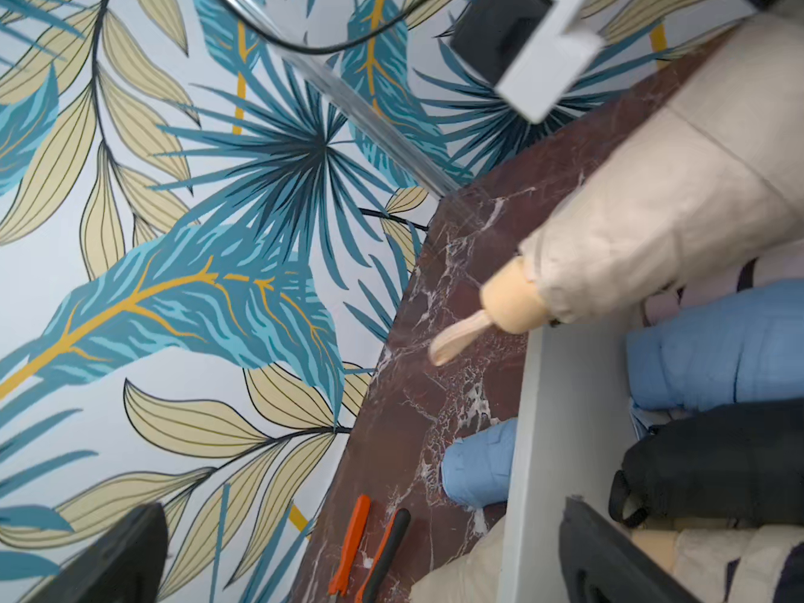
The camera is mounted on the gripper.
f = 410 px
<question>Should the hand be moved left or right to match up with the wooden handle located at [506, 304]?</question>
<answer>Right, as far as I can tell.</answer>
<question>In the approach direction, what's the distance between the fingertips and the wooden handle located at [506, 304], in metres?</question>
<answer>0.095 m along the approach axis.</answer>
